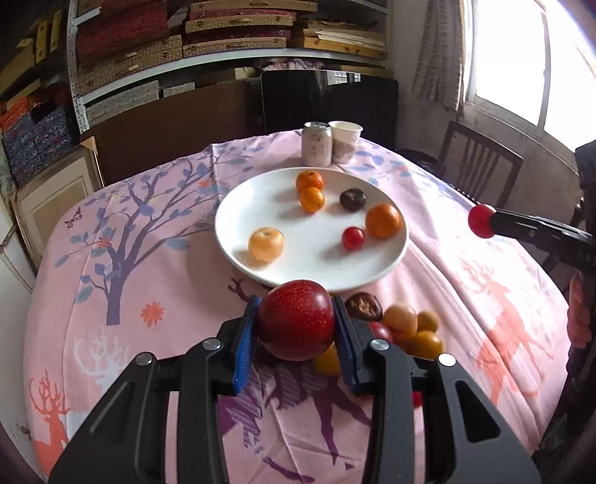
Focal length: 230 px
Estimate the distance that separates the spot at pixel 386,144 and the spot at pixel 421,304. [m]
1.491
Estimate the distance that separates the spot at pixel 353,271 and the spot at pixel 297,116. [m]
1.061
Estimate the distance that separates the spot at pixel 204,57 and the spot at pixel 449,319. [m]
1.263
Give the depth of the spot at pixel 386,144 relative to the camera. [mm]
1403
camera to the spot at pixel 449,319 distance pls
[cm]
21.3
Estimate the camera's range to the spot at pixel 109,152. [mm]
753
